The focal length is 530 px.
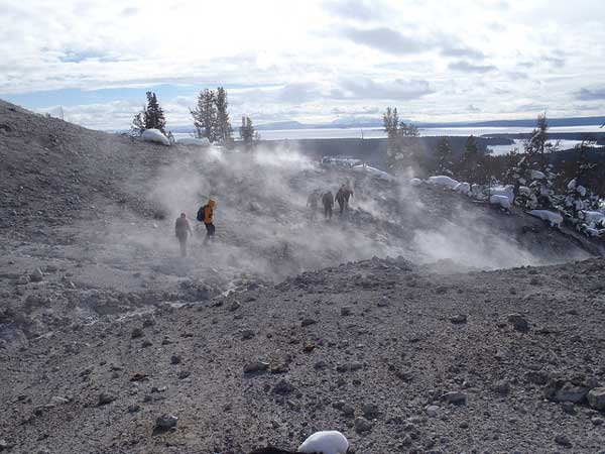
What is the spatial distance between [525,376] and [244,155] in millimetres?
24521

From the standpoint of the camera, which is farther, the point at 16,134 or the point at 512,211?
the point at 512,211

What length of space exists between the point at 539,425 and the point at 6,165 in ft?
59.1

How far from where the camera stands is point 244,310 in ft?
29.6

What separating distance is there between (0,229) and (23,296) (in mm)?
5051

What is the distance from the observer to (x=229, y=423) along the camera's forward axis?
5.29 meters

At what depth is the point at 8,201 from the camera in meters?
15.6

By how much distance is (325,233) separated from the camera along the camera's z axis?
63.7ft

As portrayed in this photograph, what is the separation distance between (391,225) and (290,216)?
4.85 m

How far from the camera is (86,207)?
16.8 meters

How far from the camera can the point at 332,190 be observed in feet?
83.9

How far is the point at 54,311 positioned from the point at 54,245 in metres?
4.09

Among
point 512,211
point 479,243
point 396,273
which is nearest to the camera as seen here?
point 396,273

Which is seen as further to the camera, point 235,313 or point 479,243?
point 479,243

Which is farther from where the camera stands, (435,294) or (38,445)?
(435,294)

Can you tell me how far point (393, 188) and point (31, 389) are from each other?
23793mm

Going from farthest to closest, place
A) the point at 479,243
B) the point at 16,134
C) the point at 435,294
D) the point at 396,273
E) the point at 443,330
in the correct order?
the point at 479,243, the point at 16,134, the point at 396,273, the point at 435,294, the point at 443,330

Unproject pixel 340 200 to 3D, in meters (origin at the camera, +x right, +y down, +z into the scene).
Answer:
(1.57, -1.11, 21.97)

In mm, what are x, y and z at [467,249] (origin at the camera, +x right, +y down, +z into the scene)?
(7155, 985, 22938)

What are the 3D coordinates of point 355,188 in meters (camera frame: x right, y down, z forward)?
(2.69, -1.97, 26.86)

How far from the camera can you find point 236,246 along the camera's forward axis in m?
16.1

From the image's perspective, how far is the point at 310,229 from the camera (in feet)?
64.1

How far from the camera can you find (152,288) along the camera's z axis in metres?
11.7
